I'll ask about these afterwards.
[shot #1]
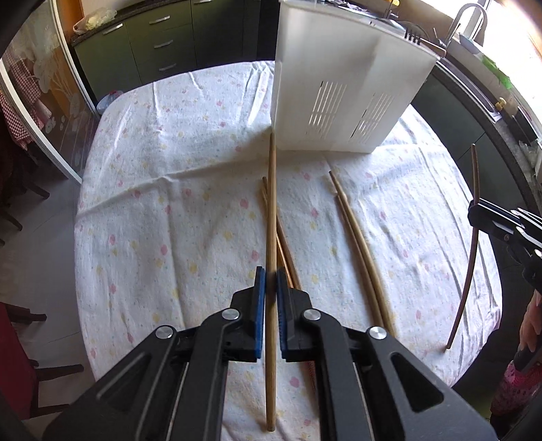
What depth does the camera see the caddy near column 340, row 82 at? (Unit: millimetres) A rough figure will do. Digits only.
143
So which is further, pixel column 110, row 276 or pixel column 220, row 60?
pixel column 220, row 60
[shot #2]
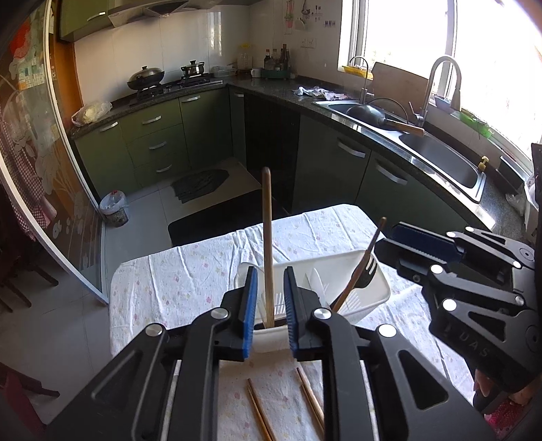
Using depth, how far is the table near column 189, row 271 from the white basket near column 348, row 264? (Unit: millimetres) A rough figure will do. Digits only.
283
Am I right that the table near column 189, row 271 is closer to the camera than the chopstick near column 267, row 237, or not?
No.
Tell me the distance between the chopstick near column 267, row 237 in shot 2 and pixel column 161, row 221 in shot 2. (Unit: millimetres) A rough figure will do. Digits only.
1535
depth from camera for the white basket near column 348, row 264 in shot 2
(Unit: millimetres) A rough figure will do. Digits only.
210
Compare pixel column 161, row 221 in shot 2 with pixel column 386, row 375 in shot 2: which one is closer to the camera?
pixel column 386, row 375 in shot 2
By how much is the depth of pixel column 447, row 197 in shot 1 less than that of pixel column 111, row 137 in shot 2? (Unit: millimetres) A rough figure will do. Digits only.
890
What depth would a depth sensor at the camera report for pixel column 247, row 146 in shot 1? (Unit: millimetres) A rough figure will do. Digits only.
227
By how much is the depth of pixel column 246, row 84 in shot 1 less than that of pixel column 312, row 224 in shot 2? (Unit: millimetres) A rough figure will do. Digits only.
170
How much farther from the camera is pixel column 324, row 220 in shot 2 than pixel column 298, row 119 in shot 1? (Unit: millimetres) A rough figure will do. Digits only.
275
